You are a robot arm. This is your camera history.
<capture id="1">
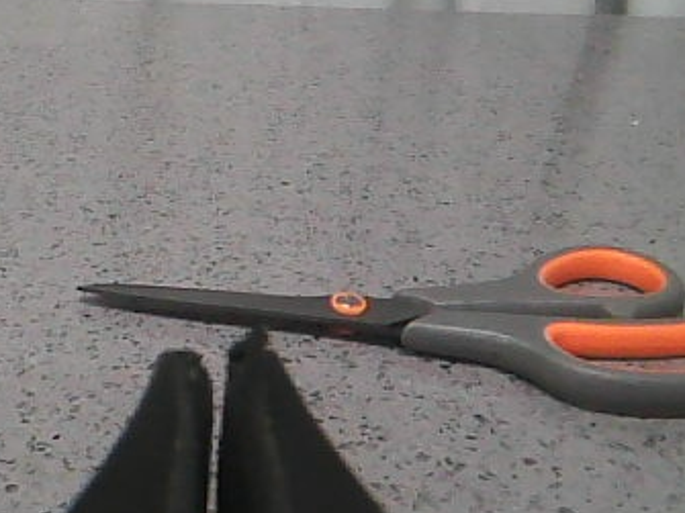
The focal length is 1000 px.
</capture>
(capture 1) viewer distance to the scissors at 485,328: 29.8 centimeters.
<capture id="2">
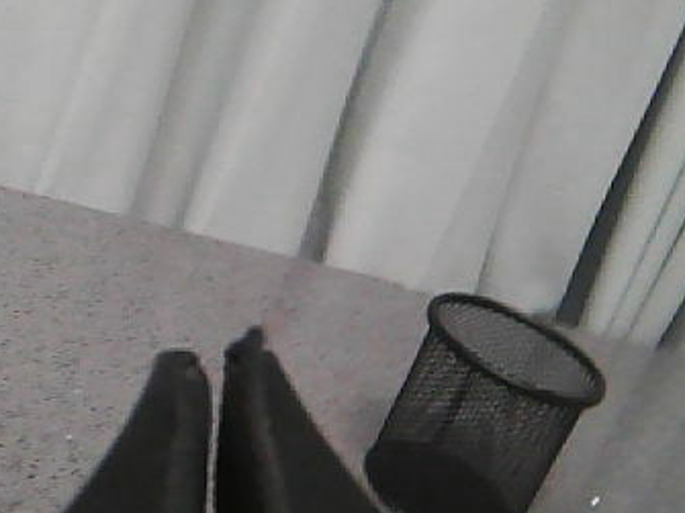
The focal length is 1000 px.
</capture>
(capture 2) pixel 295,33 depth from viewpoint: 65.9 centimeters.
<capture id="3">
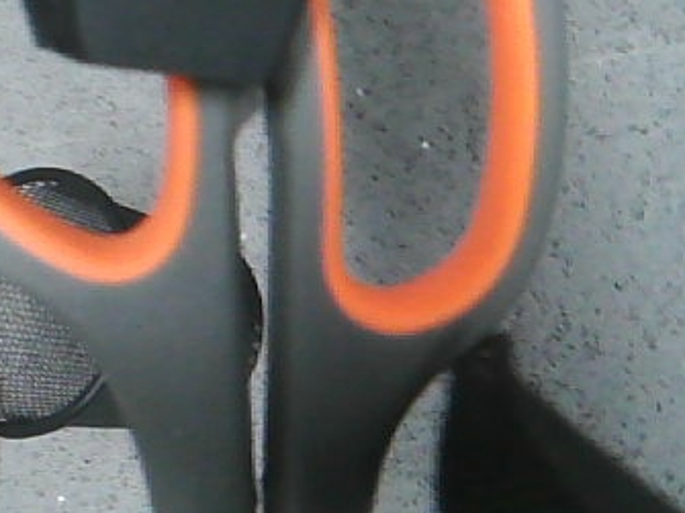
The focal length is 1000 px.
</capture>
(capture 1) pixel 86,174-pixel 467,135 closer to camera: Pixel 86,174.
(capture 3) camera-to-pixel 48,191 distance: 33.5 centimeters.
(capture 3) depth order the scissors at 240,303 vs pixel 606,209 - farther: Pixel 606,209.
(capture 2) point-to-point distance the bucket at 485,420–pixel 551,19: 33.7 centimeters.
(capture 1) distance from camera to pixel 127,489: 8.4 centimeters.
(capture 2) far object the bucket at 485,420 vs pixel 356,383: Pixel 356,383.
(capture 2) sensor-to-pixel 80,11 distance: 61.8 centimeters.
